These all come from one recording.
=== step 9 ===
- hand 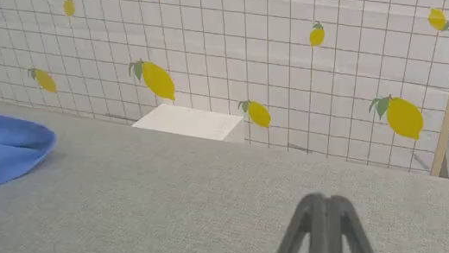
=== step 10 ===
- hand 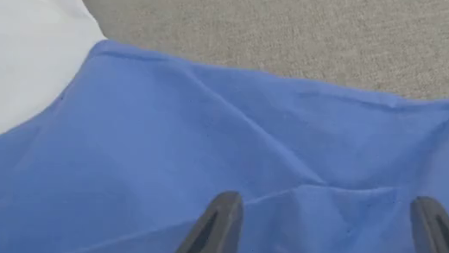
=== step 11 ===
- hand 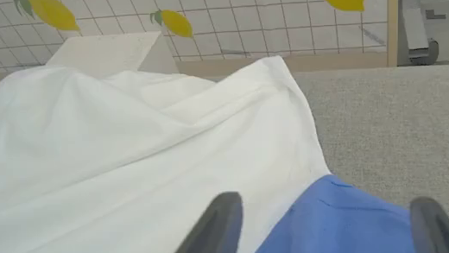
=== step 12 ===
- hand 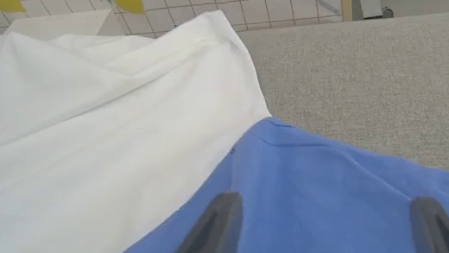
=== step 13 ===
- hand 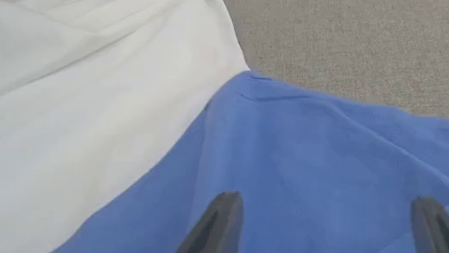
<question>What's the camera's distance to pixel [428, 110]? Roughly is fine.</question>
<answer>Estimated at 20 centimeters.</answer>
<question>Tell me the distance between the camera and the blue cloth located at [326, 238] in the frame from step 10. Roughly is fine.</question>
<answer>I'd estimate 12 centimeters.</answer>
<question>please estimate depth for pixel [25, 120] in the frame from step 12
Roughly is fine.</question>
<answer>The depth is 29 centimeters.</answer>
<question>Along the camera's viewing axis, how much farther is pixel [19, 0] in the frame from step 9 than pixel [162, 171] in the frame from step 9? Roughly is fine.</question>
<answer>My estimate is 67 centimeters.</answer>
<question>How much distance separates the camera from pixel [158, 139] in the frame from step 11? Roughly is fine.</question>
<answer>I'd estimate 28 centimeters.</answer>
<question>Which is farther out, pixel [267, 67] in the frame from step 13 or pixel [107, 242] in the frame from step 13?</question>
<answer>pixel [267, 67] in the frame from step 13</answer>
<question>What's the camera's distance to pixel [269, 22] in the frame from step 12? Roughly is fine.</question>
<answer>Around 82 centimeters.</answer>
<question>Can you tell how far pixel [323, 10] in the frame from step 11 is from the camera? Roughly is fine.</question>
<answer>Looks like 75 centimeters.</answer>
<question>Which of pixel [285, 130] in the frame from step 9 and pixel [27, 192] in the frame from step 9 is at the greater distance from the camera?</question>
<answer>That would be pixel [285, 130] in the frame from step 9.</answer>
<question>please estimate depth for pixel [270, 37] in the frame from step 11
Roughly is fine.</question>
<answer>82 centimeters, roughly.</answer>
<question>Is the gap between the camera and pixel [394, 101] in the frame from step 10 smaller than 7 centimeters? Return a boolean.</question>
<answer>False</answer>
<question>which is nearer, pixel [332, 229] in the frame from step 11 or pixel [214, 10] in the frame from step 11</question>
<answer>That's pixel [332, 229] in the frame from step 11.</answer>
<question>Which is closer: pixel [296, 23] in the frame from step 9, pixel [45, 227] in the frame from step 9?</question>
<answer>The closer one is pixel [45, 227] in the frame from step 9.</answer>
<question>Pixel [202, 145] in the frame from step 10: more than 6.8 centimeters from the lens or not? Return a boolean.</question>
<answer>True</answer>
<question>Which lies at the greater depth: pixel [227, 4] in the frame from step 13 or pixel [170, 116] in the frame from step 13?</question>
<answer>Pixel [227, 4] in the frame from step 13 is farther.</answer>
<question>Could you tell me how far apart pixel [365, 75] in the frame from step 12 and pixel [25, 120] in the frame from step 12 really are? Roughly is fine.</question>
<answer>I'd say 22 centimeters.</answer>
